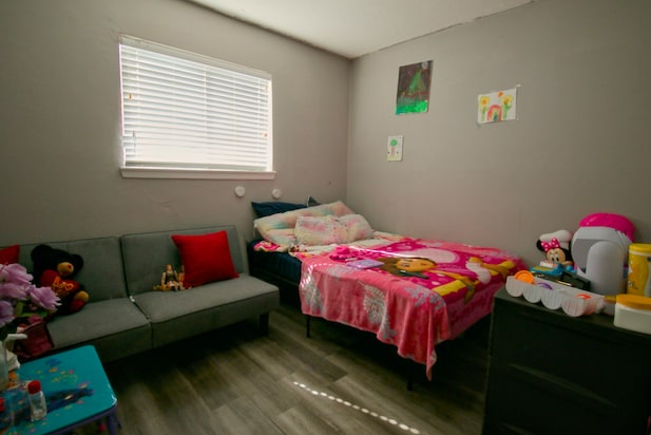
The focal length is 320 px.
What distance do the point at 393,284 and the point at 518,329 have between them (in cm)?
81

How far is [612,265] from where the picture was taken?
111 centimetres

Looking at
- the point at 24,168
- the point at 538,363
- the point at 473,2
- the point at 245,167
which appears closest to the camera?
the point at 538,363

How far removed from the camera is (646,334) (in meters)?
0.90

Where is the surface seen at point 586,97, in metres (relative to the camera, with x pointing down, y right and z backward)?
(-0.85, 1.86, -2.26)

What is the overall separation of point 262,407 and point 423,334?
0.94 m

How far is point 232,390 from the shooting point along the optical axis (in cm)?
183

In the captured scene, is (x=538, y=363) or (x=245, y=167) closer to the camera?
(x=538, y=363)

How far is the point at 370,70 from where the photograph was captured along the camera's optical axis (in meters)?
3.64

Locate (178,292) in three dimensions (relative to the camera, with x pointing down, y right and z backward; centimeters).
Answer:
(52, -101, -222)

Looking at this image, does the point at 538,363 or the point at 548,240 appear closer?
the point at 538,363

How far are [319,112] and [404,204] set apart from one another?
1.40 meters

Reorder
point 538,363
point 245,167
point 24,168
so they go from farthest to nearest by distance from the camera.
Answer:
point 245,167 → point 24,168 → point 538,363

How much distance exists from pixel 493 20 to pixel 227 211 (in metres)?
2.82

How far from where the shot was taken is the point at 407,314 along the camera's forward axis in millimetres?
1740

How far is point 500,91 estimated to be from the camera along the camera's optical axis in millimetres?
2664

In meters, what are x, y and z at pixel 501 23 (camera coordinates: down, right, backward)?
(-1.59, 1.45, -2.63)

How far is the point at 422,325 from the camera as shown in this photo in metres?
1.70

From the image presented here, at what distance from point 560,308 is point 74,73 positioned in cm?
296

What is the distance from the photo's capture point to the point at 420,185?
3.28 m

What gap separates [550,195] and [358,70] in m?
2.45

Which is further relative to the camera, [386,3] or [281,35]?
[281,35]

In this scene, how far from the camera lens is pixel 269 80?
124 inches
